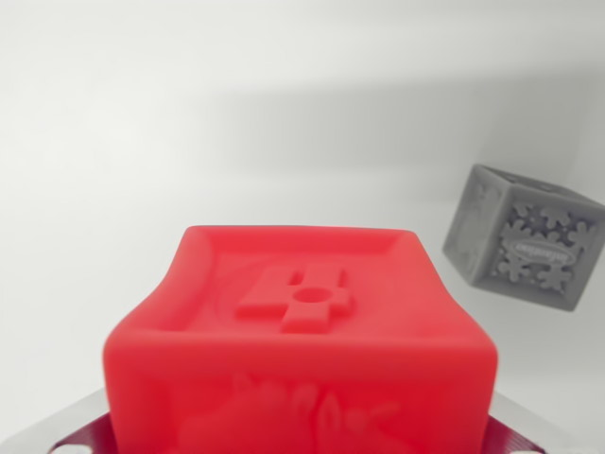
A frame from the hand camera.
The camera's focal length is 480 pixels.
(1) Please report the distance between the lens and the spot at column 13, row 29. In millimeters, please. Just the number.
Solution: 258
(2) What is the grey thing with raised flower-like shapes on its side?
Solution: A toy block
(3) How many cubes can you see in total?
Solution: Two
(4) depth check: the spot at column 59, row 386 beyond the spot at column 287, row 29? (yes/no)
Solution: yes
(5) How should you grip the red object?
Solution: Gently, by two opposite sides
